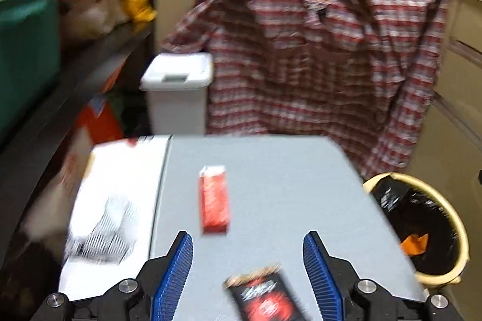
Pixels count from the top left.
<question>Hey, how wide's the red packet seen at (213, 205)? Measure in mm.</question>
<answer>My estimate is 41 millimetres.</answer>
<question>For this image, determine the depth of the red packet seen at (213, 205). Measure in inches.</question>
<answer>I'd estimate 13.5 inches.</answer>
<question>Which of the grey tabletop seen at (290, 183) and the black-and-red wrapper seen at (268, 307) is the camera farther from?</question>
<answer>I think the grey tabletop.</answer>
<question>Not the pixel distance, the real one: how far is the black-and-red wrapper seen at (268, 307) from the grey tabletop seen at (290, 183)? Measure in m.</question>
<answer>Around 0.220 metres.</answer>
